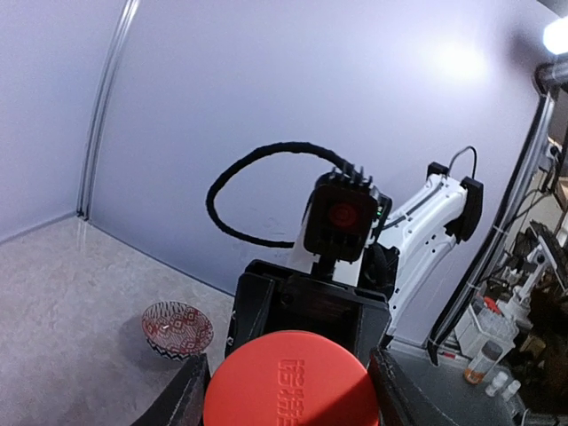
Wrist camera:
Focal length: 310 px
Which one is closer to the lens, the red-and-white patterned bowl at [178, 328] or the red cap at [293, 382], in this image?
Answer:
The red cap, by the look of it.
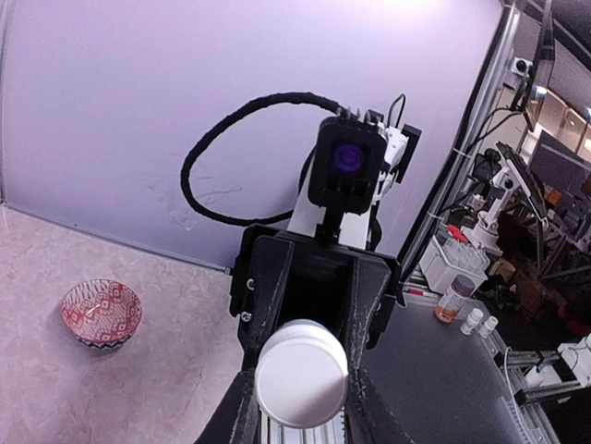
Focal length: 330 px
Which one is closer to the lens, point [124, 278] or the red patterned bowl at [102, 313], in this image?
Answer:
The red patterned bowl at [102, 313], by the look of it.
